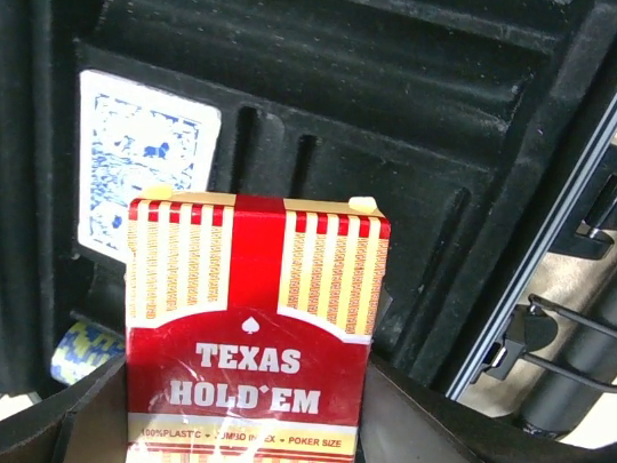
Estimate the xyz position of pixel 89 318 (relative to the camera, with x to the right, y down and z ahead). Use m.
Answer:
(-0.126, 0.050, 0.273)

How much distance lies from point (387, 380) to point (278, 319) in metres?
0.031

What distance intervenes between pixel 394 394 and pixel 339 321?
2.6cm

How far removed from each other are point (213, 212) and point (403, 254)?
4.61 inches

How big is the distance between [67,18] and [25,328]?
163mm

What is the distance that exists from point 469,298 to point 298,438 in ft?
0.274

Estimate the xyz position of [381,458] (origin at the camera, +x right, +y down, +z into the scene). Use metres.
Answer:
(0.017, 0.054, 0.118)

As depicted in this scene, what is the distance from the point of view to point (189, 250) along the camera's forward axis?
4.72 inches

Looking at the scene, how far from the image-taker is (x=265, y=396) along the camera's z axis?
0.133 meters

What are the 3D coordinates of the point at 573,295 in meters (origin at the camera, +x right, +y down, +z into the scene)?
(0.105, 0.026, 0.210)

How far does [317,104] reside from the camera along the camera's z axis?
19.2 centimetres

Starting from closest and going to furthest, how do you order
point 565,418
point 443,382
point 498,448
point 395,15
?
point 498,448 < point 395,15 < point 443,382 < point 565,418

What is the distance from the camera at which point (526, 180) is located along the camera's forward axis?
162 millimetres

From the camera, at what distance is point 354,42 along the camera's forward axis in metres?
0.190

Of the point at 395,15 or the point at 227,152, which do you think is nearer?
the point at 395,15

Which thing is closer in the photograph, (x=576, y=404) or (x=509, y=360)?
(x=509, y=360)

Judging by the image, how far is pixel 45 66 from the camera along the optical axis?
0.650ft

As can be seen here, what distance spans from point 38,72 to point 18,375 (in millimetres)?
172

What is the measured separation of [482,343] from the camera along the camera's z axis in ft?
0.584

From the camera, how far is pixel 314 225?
12.2cm

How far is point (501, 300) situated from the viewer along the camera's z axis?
17.1 centimetres

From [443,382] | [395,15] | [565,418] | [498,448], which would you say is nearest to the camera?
[498,448]

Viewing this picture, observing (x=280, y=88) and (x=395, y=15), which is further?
(x=280, y=88)
